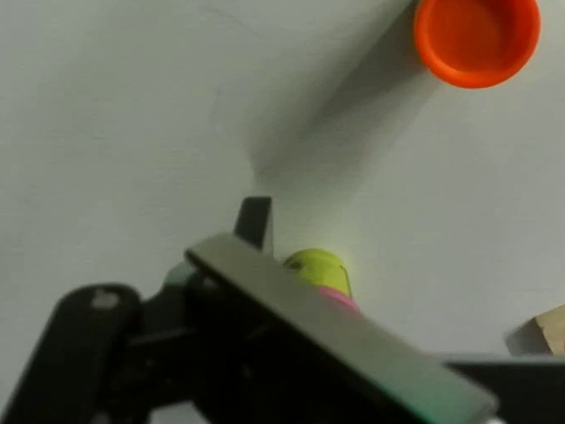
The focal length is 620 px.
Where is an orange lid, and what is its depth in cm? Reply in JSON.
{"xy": [478, 11], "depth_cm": 25.8}
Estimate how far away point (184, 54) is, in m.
0.31
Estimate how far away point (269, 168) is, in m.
0.33
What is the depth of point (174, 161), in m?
0.33
